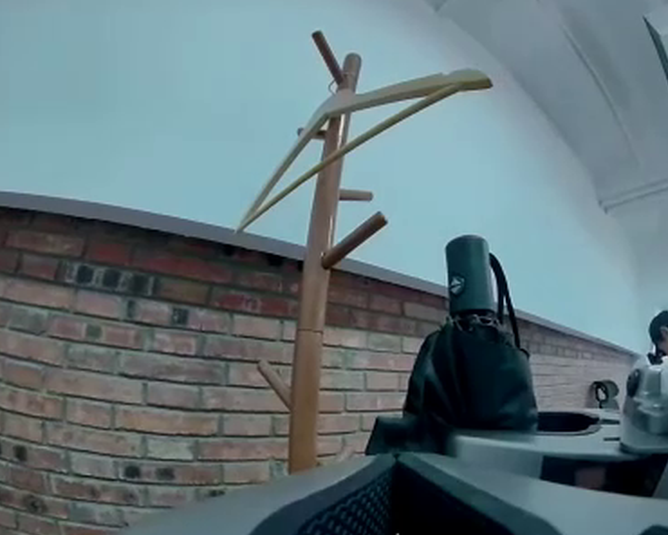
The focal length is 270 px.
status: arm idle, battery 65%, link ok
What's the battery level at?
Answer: 65%
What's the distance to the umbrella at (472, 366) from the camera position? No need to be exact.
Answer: 135 mm
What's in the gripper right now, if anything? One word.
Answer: Nothing
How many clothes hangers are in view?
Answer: One
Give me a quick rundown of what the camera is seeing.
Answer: A wooden coat stand with a light wooden hanger on it is in front of a wall that's brick below and pale and smooth above. To its right is a folded dark umbrella with a wrist strap, standing upright near some grey and black equipment. Part of a white and dark object shows at the right edge.
